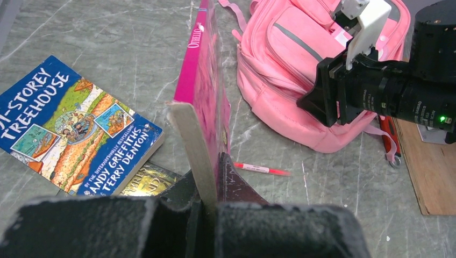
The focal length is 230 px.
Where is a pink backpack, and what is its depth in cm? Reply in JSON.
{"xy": [282, 48], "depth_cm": 40.6}
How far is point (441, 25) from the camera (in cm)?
18.3
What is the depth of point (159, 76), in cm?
41.2
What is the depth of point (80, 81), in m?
0.329
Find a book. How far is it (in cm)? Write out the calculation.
Position in the image: (73, 133)
Edges: (42, 176), (101, 89)
Size in pixels = √((101 - 42)² + (176 - 89)²) = 105 px
Real size ≈ 13.3 cm
Depth = focal length · real size / size in pixels = 230 · 13.3 / 105 = 29.1 cm
